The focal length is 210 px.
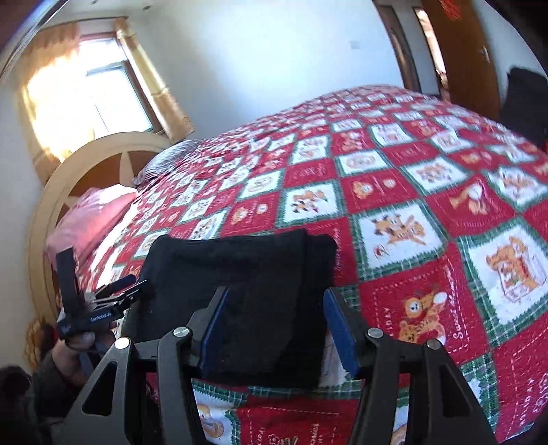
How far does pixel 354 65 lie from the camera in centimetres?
157.4

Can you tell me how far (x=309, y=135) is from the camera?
1.716ft

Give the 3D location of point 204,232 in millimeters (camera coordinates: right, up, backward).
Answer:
(-123, 5, -352)

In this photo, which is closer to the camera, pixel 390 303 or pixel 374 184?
pixel 390 303

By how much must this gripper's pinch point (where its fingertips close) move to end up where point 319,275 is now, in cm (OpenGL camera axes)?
(3.6, 0.3, -4.7)

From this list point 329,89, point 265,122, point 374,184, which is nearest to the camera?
point 374,184

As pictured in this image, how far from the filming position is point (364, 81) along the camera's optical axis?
5.499 ft

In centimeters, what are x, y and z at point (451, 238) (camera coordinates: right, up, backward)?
(15.5, -0.3, -13.8)

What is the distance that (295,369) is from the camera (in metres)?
0.130

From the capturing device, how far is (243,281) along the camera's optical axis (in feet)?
0.651

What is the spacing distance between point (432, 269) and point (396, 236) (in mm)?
55

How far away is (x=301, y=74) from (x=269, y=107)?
54.2 cm

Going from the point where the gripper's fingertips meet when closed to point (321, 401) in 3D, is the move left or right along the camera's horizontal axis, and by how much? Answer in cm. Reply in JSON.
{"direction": "right", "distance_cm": 3.0}

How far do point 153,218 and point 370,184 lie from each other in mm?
556

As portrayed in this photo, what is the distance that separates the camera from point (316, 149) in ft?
1.457

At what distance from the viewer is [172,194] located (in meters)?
0.672

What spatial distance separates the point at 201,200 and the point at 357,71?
2.276 m

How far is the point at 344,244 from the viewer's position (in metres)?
0.208

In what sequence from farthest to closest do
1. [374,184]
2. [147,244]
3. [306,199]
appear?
[147,244] > [306,199] > [374,184]

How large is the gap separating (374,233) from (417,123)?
0.417 m

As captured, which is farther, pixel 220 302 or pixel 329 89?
pixel 329 89

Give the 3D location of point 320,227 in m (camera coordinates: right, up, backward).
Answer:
(0.052, 0.009, -0.242)

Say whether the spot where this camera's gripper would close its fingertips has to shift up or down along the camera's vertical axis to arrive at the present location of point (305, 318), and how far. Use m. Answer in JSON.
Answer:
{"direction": "down", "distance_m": 0.028}

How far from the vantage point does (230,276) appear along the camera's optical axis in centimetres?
20.7

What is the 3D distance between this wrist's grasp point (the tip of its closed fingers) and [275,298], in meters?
0.049

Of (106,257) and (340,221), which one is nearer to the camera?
(340,221)

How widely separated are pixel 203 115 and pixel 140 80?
38.36 inches
